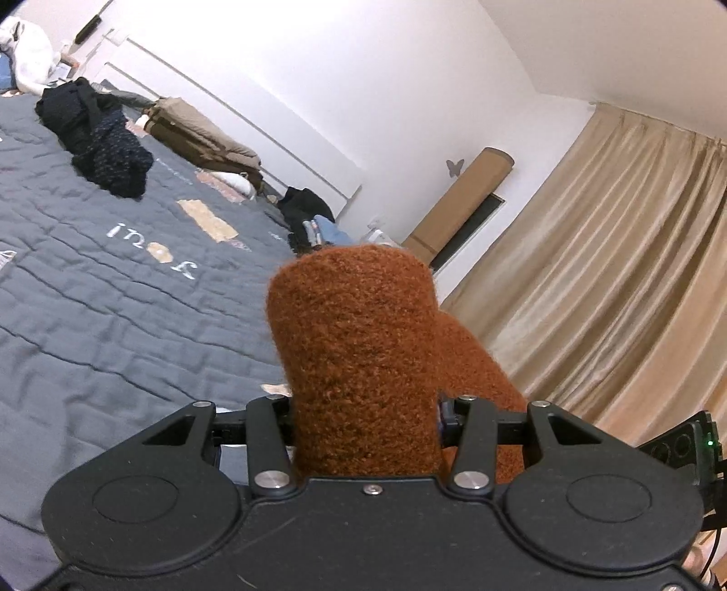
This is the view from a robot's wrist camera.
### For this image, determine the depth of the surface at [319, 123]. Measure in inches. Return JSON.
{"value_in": 68.1}

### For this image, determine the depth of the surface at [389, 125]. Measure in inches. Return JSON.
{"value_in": 75.5}

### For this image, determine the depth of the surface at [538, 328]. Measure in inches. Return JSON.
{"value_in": 56.0}

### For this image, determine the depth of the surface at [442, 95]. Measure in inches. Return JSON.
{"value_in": 76.6}

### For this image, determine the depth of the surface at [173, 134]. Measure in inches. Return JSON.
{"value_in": 45.1}

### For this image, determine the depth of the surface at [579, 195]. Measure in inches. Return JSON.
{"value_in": 61.4}

